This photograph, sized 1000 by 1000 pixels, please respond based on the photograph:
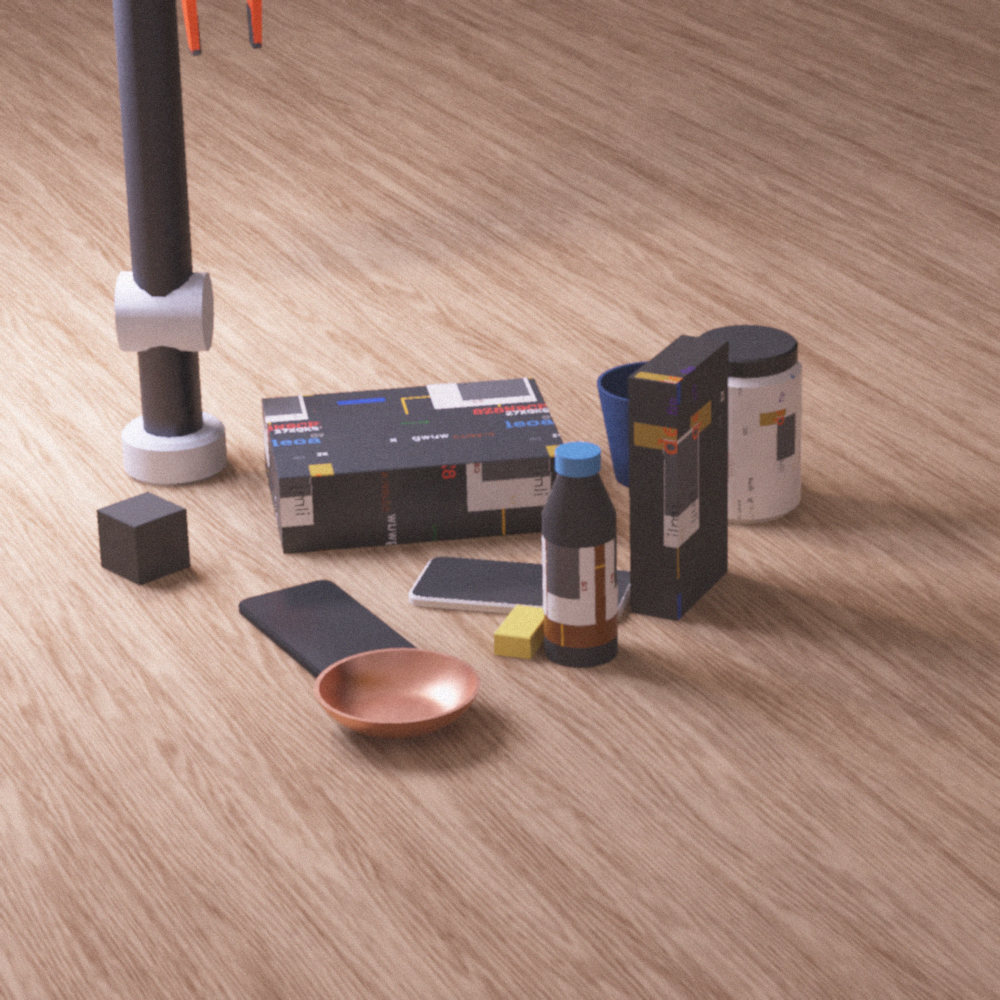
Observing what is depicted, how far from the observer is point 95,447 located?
245.5cm

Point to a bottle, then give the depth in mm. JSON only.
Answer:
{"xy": [579, 562], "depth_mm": 2041}

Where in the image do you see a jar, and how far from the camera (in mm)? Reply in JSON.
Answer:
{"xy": [762, 422], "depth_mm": 2248}

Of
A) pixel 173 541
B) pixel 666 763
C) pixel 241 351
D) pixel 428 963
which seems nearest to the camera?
pixel 428 963

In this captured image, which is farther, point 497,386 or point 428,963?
point 497,386

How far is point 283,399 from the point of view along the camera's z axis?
2375 mm

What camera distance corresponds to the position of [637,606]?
2.14 meters

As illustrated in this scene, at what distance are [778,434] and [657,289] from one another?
0.53 m

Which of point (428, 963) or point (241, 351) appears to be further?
point (241, 351)

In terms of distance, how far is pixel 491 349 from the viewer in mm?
2637

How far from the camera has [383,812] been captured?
189.6cm

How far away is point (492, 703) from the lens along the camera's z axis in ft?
6.65

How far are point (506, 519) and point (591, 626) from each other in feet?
0.75

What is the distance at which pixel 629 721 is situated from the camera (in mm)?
1999

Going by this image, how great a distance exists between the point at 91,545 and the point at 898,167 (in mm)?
1125

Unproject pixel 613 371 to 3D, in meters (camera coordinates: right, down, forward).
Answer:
(0.087, -0.098, 2.368)

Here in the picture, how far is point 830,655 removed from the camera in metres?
2.08

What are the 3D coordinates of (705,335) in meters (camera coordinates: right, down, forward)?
(0.151, -0.121, 2.280)

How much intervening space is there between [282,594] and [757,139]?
1.18m
